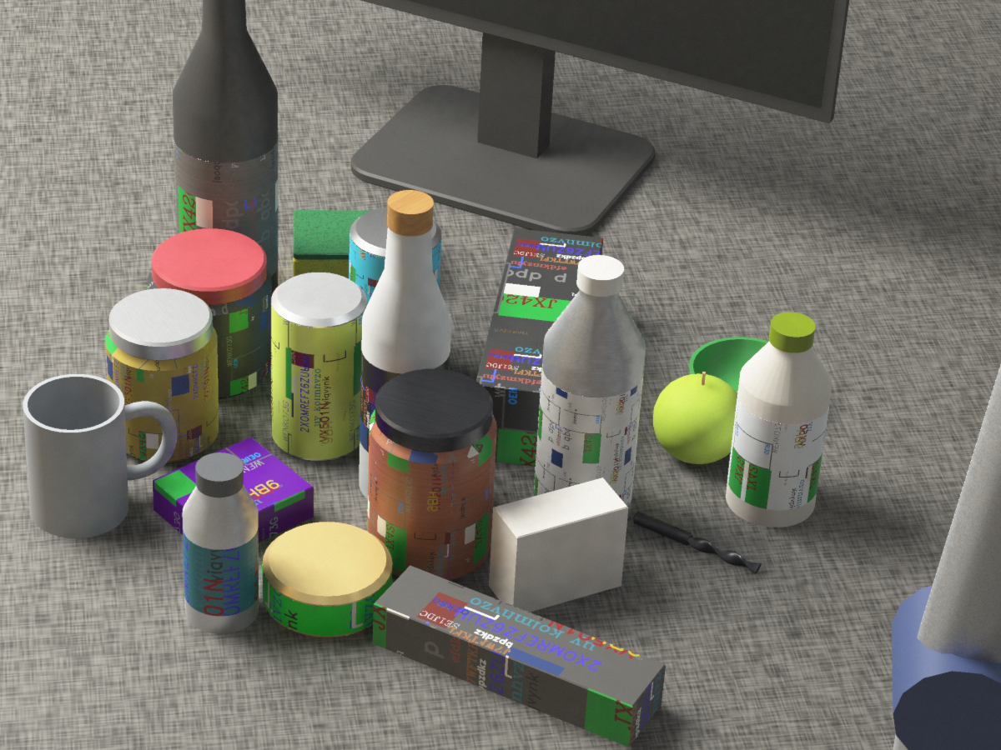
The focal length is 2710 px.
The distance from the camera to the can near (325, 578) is 1.75 m.
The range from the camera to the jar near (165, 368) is 1.85 m.
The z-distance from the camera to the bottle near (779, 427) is 1.82 m.
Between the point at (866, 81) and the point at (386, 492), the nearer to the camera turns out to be the point at (386, 492).
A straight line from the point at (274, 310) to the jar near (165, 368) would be 0.08 m long.
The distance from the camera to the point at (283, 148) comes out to 2.26 m.
